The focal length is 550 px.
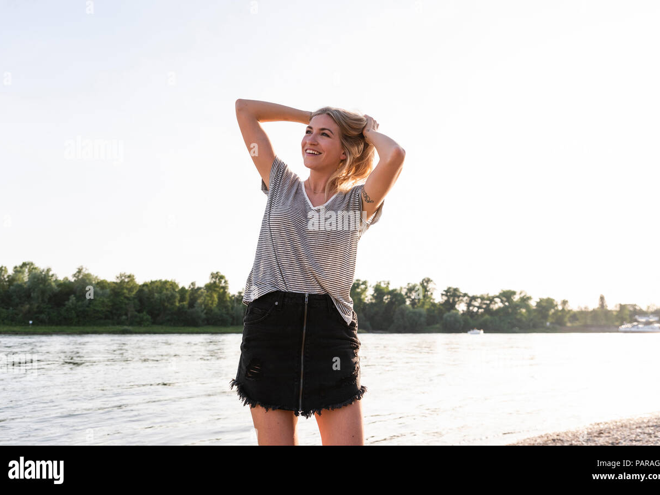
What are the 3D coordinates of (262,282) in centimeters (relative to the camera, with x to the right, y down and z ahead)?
(-28, 15, 229)

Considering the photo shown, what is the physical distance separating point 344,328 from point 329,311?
10 centimetres

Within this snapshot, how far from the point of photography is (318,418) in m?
2.21

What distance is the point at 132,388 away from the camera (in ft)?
56.7

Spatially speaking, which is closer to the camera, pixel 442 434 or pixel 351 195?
pixel 351 195

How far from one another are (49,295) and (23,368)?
45312 millimetres

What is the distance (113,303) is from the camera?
69490 mm

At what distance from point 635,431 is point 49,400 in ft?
46.1

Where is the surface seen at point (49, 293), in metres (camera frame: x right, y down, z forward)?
(-32.26, 5.28, 63.08)

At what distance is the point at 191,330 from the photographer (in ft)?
234

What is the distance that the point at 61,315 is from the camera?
6231 cm

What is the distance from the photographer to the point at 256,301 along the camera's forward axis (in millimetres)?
2285

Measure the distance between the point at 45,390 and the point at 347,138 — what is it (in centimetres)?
1719

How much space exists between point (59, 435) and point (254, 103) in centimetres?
1016

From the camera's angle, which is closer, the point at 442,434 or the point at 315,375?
the point at 315,375

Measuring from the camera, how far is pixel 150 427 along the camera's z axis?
36.9ft

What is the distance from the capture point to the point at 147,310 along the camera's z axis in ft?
240

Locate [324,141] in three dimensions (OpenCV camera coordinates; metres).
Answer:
(-0.02, -0.49, 2.50)

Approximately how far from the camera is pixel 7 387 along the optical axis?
1683 centimetres
